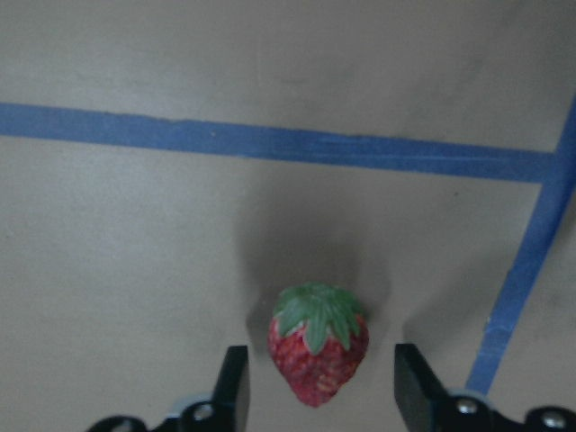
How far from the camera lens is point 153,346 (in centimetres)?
16.0

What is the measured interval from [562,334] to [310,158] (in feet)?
0.378

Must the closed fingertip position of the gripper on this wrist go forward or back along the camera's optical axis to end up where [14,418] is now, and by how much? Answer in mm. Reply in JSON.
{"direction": "forward", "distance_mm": 19}

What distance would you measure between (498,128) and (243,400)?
116 mm

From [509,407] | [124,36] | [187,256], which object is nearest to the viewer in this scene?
[124,36]

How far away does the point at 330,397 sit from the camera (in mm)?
133

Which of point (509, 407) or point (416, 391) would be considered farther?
point (509, 407)

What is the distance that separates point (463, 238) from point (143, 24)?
11.5 cm

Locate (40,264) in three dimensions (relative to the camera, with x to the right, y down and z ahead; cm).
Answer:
(-8.7, 1.6, 14.5)

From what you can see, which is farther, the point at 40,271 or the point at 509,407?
the point at 509,407

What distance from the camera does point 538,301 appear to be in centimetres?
14.7

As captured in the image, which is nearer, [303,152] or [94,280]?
[303,152]

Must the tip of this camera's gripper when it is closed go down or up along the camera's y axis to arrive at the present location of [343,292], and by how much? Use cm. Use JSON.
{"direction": "up", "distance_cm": 3.4}

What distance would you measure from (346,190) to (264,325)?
6.0 centimetres

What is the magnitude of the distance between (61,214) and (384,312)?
115 mm

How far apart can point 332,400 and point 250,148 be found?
11.0cm

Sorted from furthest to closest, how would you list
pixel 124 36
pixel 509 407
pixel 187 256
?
pixel 509 407 > pixel 187 256 > pixel 124 36

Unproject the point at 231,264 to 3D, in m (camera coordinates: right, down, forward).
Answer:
(-0.020, 0.016, 0.143)

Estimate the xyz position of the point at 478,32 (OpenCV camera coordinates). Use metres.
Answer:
(0.050, -0.049, 0.111)

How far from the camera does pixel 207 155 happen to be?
0.127 m

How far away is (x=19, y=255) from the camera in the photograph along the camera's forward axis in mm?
143

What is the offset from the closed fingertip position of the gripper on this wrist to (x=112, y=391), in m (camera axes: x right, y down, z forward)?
(-0.085, 0.014, 0.010)

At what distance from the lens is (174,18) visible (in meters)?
0.111

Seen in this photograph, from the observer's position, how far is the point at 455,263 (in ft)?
0.464

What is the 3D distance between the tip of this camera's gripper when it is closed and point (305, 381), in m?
0.035

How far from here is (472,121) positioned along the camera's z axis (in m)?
0.121

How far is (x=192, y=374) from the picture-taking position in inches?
6.53
